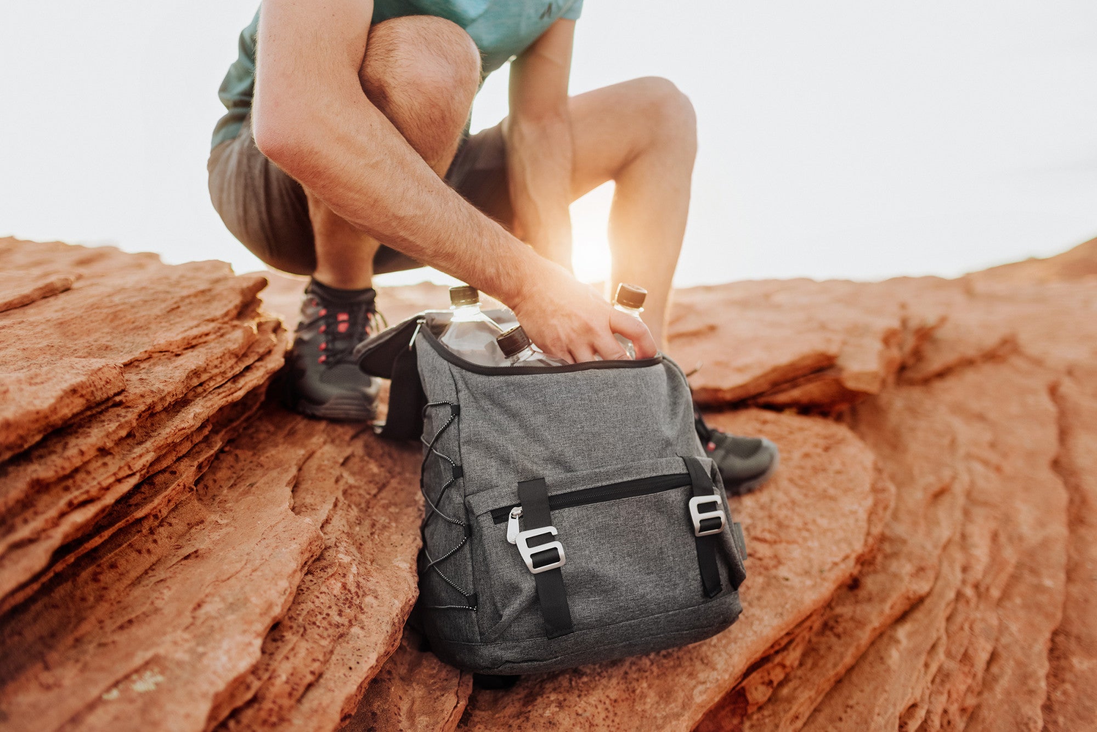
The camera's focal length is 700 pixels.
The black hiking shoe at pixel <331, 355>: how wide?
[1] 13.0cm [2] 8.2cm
[1]
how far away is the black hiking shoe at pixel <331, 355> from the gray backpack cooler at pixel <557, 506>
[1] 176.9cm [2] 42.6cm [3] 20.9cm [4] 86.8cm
[2]
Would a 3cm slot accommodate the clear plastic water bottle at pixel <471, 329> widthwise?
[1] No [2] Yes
[1]
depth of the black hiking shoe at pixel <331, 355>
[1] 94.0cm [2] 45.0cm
[1]
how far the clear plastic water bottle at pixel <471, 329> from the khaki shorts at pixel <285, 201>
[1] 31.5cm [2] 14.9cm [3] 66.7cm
[1]
